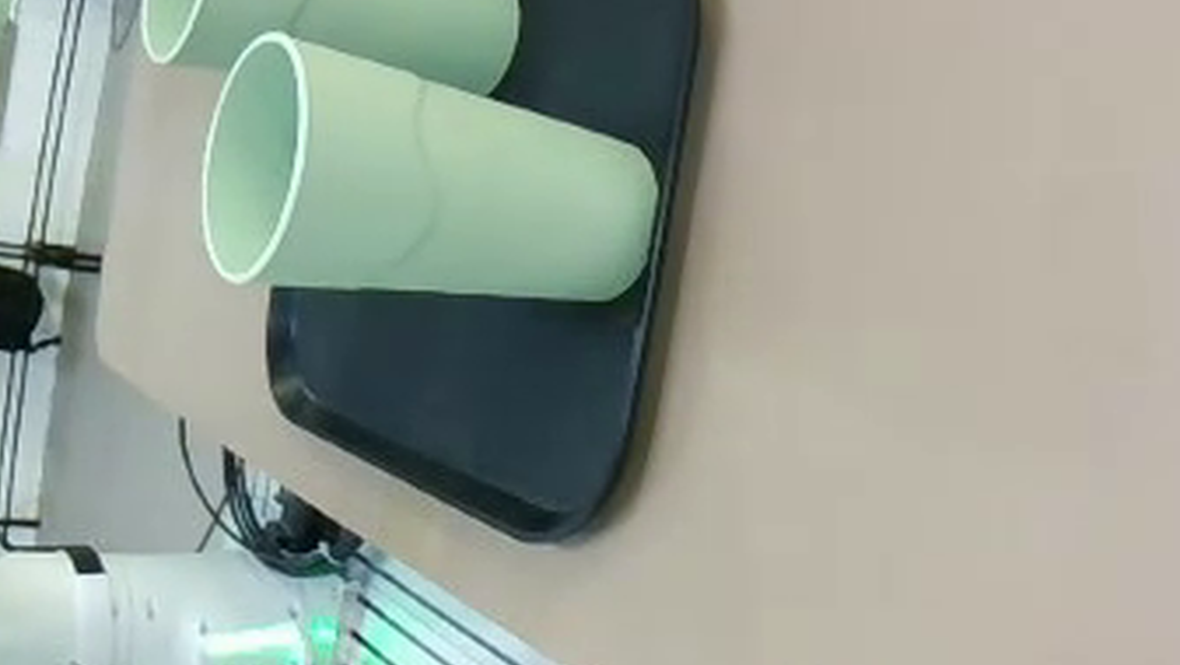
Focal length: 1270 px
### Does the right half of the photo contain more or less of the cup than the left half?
less

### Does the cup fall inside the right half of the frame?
no

